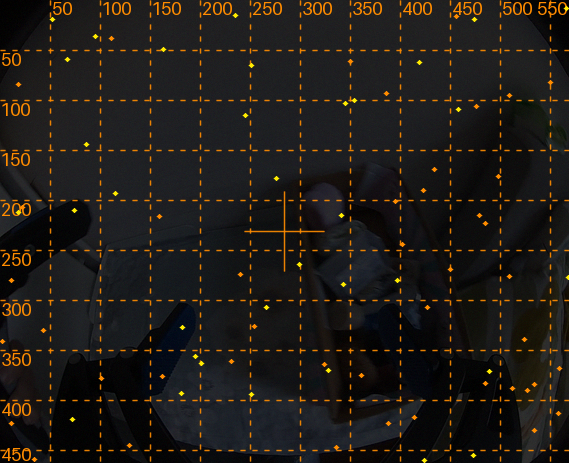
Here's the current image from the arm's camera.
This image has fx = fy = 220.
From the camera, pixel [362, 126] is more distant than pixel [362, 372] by 0.062 meters.
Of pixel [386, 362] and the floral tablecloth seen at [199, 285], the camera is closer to pixel [386, 362].
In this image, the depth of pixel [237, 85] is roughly 0.212 meters.
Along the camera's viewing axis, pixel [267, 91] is 0.222 meters out.
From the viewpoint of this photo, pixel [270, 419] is 0.225 meters away.
